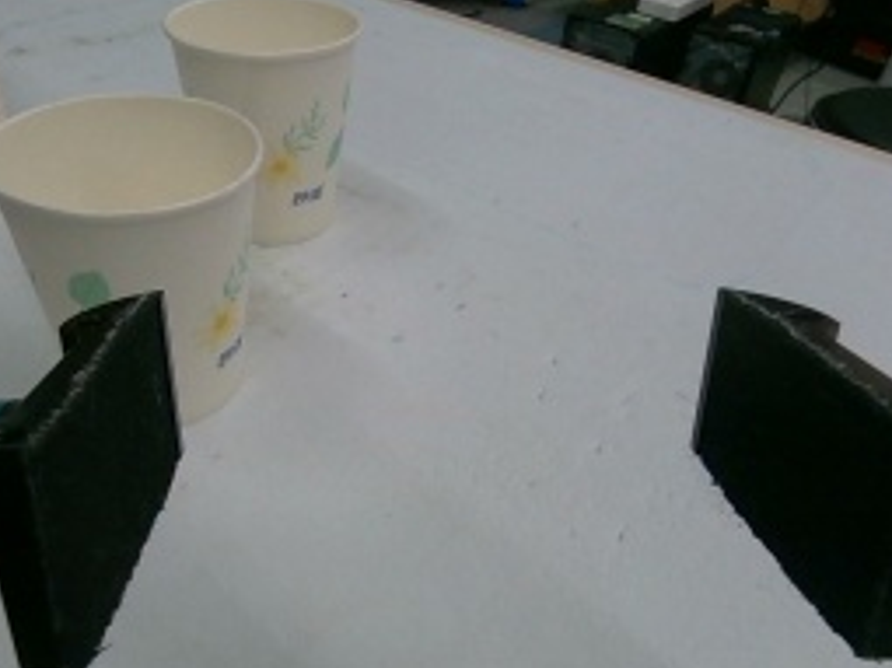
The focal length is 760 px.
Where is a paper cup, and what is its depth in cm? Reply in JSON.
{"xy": [117, 173], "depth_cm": 22.5}
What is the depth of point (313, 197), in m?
0.31
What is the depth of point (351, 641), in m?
0.18
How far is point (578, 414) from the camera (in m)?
0.25
